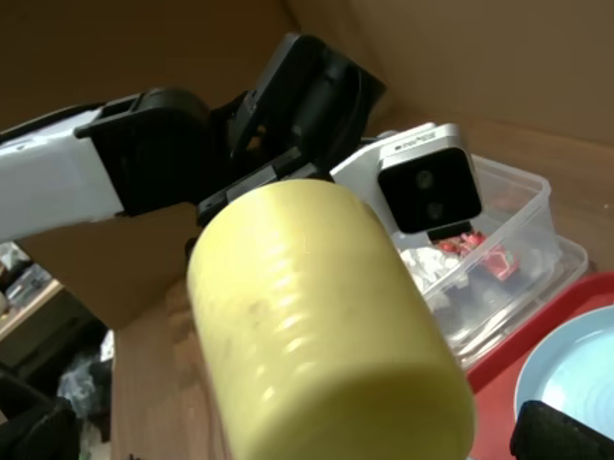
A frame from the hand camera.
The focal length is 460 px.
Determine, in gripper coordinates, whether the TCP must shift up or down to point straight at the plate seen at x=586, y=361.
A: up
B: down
B
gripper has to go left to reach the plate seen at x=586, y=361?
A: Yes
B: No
B
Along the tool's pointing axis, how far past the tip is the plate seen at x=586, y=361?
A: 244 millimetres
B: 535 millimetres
A
